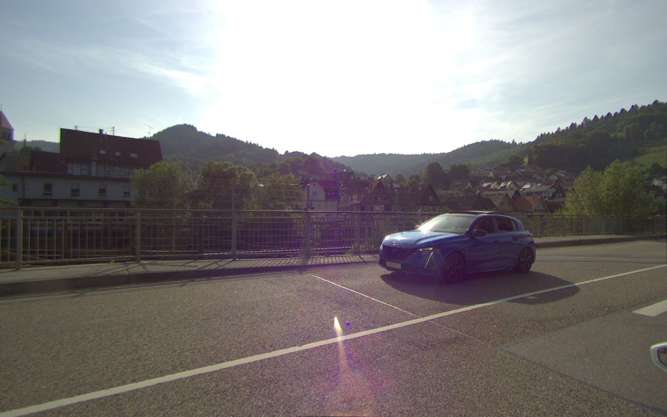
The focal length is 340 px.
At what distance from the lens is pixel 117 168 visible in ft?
192

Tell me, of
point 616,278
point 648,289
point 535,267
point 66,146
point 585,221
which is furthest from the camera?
point 66,146

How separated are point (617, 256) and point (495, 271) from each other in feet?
20.9

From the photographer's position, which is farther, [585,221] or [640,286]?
[585,221]

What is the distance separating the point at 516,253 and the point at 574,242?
1084cm

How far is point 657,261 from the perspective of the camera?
10.9 meters

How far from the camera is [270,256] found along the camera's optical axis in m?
10.7

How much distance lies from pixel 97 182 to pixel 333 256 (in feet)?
181

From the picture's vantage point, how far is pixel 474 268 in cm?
745

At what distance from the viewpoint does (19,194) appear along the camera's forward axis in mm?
46444

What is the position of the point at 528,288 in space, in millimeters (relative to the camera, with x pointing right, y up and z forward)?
(3744, -1447, 6639)

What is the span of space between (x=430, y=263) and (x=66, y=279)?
23.1ft

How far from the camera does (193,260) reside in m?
8.62

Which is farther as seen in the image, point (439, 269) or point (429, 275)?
point (439, 269)

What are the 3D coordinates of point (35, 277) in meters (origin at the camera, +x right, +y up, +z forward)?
(-5.33, -1.13, 6.07)

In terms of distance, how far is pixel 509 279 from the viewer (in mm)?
7449

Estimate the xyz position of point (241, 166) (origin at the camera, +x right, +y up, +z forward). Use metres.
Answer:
(-13.54, 6.11, 48.96)

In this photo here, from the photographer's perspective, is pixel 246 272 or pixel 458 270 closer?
pixel 458 270

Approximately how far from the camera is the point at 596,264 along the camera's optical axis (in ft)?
32.3

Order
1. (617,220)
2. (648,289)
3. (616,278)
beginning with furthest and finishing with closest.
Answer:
(617,220) > (616,278) > (648,289)

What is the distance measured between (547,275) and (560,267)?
1582 mm

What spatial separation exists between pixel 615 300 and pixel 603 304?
0.53 metres

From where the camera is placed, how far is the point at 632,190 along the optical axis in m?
23.1
